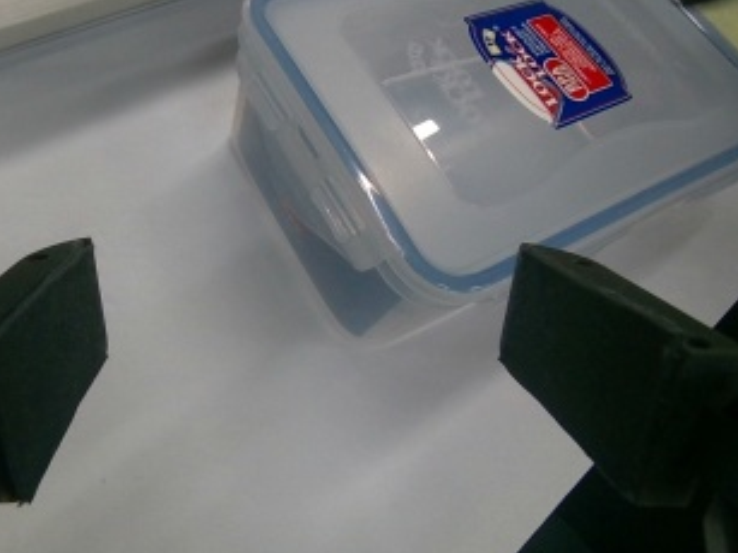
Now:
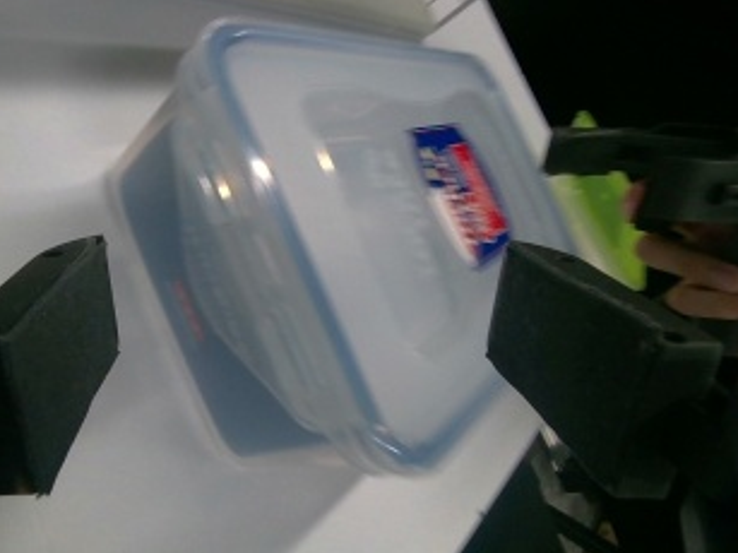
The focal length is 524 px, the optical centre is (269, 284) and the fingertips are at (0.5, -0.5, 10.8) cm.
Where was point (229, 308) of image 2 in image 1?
[304, 202]
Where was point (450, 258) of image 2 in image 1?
[526, 120]
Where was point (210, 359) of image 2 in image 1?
[311, 249]
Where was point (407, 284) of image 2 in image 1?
[466, 151]
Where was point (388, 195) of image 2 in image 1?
[442, 82]
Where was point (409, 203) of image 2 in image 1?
[465, 81]
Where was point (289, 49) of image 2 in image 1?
out of view
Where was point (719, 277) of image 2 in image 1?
out of view
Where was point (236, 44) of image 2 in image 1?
out of view
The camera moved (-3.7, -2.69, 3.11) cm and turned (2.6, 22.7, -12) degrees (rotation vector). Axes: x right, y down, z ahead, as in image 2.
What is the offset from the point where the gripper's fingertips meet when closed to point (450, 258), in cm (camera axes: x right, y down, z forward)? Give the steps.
In image 1: (526, 120)
Lens distortion: small
With the camera's turn undone = (526, 120) rotated by (-2.6, -22.7, 12) degrees = (322, 192)
Parallax in x = 322 - 450 = -128 px
Pixels from centre = 322 - 269 = 53 px
Depth = (focal length · move right - pixels from centre · move ahead) / parallax = (524 · (-3.7) - 53 · 3.11) / (-128) = (-1938.8 - 164.83) / (-128) = -2103.63 / (-128) = 16.4 cm
Right of the camera = (x - centre x) · depth / focal length = (450 - 269) · 16.4 / 524 = 5.7 cm
Down from the camera = (y - centre y) · depth / focal length = (258 - 284) · 16.4 / 524 = -0.8 cm
From the fingertips = (right, down, depth) - fingertips = (5.7, -0.8, 16.4) - (0.5, -0.5, 10.8) = (5.2, -0.3, 5.6) cm
Is that point where the fingertips would close? no
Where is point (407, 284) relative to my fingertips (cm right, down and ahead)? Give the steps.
In image 1: (466, 151)
Lens distortion: small
With the camera's turn undone = (466, 151) rotated by (-2.6, -22.7, 12) degrees = (269, 204)
Parallax in x = 269 - 407 = -138 px
Pixels from centre = 269 - 269 = 0 px
Depth = (focal length · move right - pixels from centre · move ahead) / parallax = (524 · (-3.7) - 0 · 3.11) / (-138) = (-1938.8 - 0) / (-138) = -1938.8 / (-138) = 14.0 cm
Right of the camera = (x - centre x) · depth / focal length = (407 - 269) · 14.0 / 524 = 3.7 cm
Down from the camera = (y - centre y) · depth / focal length = (284 - 284) · 14.0 / 524 = 0.0 cm
From the fingertips = (right, down, depth) - fingertips = (3.7, 0.0, 14.0) - (0.5, -0.5, 10.8) = (3.2, 0.5, 3.2) cm
Is that point where the fingertips would close? no
